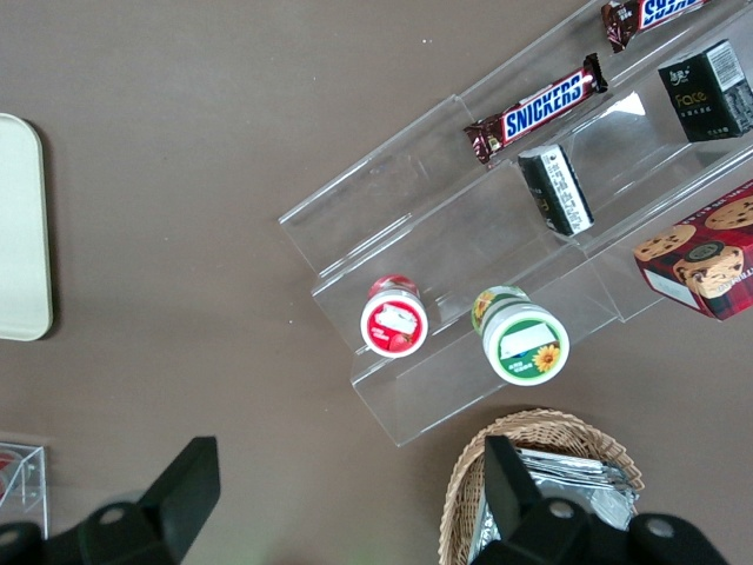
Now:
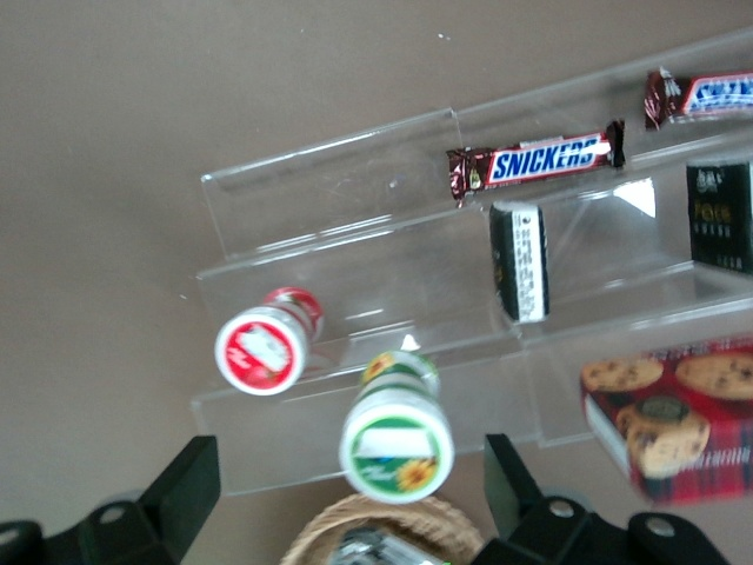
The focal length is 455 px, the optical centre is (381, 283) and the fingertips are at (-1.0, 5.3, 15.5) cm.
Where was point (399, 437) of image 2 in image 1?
[527, 334]
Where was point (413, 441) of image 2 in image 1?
[538, 334]
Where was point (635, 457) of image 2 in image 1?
[696, 288]
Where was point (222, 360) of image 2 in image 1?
[369, 340]
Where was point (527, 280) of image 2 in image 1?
[569, 201]
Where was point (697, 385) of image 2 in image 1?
[724, 226]
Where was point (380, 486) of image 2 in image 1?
[526, 374]
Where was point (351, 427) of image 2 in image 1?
[491, 342]
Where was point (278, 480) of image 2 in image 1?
[434, 419]
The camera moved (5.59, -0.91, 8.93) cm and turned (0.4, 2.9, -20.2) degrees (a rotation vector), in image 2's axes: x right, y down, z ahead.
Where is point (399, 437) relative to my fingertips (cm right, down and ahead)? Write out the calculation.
In image 1: (527, 334)
Lens distortion: small
Without the rotation = (527, 334) rotated by (-0.4, -2.9, 20.2) degrees = (476, 379)
Parallax in x = 476 - 399 = 77 px
Pixels from centre = 476 - 381 = 95 px
Depth = (focal length * move right - pixels from centre * move ahead) / parallax = (455 * 5.59 - 95 * 8.93) / 77 = (2543.45 - 848.35) / 77 = 1695.1 / 77 = 22.0 cm
Right of the camera = (x - centre x) * depth / focal length = (399 - 381) * 22.0 / 455 = 0.9 cm
Down from the camera = (y - centre y) * depth / focal length = (437 - 283) * 22.0 / 455 = 7.4 cm
From the fingertips = (right, down, depth) - fingertips = (0.9, 7.4, 22.0) - (-1.0, 5.3, 15.5) = (1.9, 2.1, 6.5) cm
Between the fingers? no
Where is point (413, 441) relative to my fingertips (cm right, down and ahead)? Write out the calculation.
In image 1: (538, 334)
Lens distortion: small
Without the rotation = (538, 334) rotated by (-0.4, -2.9, 20.2) degrees = (486, 383)
Parallax in x = 486 - 413 = 73 px
Pixels from centre = 486 - 381 = 105 px
Depth = (focal length * move right - pixels from centre * move ahead) / parallax = (455 * 5.59 - 105 * 8.93) / 73 = (2543.45 - 937.65) / 73 = 1605.8 / 73 = 22.0 cm
Right of the camera = (x - centre x) * depth / focal length = (413 - 381) * 22.0 / 455 = 1.5 cm
Down from the camera = (y - centre y) * depth / focal length = (441 - 283) * 22.0 / 455 = 7.6 cm
From the fingertips = (right, down, depth) - fingertips = (1.5, 7.6, 22.0) - (-1.0, 5.3, 15.5) = (2.5, 2.3, 6.5) cm
Between the fingers? no
